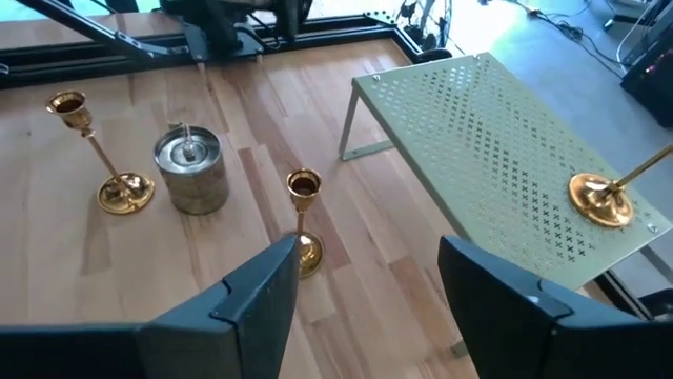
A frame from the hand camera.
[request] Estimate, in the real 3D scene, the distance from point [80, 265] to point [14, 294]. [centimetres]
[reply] 6.2
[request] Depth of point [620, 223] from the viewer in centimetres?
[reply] 34.3
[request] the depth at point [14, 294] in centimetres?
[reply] 36.4
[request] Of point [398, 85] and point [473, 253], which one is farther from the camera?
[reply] point [398, 85]
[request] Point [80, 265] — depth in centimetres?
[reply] 39.1
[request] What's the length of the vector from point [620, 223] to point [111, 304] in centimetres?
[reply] 54.8
